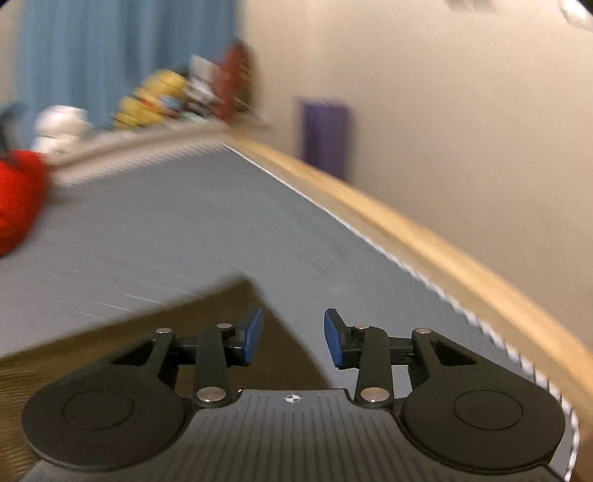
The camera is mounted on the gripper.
In this picture, how far from the camera is the surface at (395, 184)?
The surface at (395, 184) sits about 92.4 cm away.
Roughly how far is the surface at (176, 289) from the surface at (202, 32) in the actual scene?
The distance is about 181.8 cm.
dist the surface at (187, 55) to the surface at (492, 197)?
Around 185.0 cm.
What is the depth value of the surface at (176, 289)?
It's about 40.2 cm away.
Tell me how far into the scene the surface at (187, 55) sits, measured from the camera.
139.1 cm.
distance from camera to the surface at (374, 77)?
It's about 84.5 cm away.
The surface at (492, 197) is how far from the camera?
The depth is 61.2 cm.
